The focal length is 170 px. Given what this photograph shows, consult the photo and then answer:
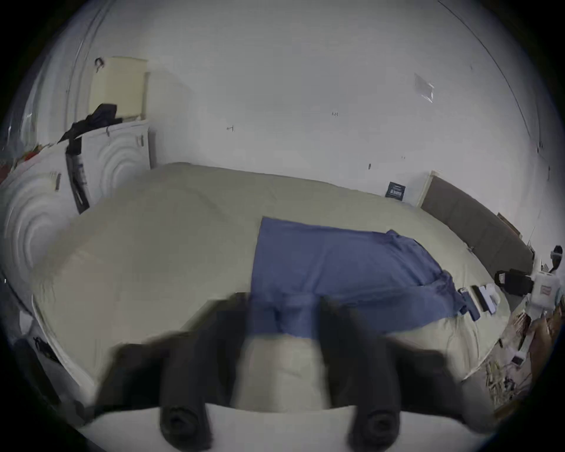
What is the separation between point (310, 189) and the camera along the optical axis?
34.21 inches

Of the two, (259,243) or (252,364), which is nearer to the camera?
(252,364)

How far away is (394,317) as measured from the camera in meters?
0.273

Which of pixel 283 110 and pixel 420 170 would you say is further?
pixel 420 170

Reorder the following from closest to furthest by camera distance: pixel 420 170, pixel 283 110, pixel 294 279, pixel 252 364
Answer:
pixel 252 364 < pixel 294 279 < pixel 283 110 < pixel 420 170

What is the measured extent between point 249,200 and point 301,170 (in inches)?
22.95

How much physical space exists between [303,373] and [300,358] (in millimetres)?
26

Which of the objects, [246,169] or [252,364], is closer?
[252,364]

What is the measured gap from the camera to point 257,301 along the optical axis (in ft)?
0.922

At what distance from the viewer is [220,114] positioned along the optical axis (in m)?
0.863

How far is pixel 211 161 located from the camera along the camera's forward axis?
1.032 m

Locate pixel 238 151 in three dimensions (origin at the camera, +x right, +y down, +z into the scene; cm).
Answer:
(-29.0, -49.6, 99.9)

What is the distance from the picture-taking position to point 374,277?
370mm

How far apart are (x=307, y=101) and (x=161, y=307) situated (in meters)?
1.146

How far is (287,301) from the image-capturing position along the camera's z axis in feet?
0.944

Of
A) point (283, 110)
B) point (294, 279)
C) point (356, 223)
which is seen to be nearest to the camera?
point (294, 279)

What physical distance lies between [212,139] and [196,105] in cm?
27.8

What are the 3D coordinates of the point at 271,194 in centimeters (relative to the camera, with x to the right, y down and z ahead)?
(-5.0, -13.8, 71.0)

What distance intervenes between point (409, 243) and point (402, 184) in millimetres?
856

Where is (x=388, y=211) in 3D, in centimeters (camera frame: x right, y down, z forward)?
(59.3, -8.6, 81.8)

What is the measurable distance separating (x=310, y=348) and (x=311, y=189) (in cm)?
76.6

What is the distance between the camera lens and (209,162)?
40.62 inches

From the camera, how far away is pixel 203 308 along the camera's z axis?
0.812ft
